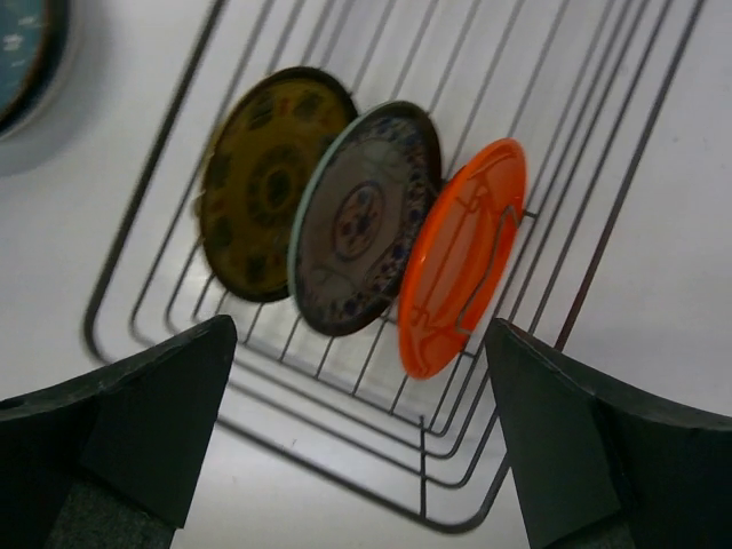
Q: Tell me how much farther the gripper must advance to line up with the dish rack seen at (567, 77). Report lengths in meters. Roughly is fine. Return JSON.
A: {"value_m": 0.25}
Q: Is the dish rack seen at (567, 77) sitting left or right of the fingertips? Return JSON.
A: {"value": "right"}
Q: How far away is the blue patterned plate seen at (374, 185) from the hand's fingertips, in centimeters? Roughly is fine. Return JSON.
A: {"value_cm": 15}
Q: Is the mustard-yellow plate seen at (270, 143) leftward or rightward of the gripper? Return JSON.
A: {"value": "left"}
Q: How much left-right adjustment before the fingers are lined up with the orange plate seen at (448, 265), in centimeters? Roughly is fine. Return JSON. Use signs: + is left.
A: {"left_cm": -5}
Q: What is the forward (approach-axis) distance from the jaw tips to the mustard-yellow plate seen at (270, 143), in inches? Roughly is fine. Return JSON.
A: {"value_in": 6}
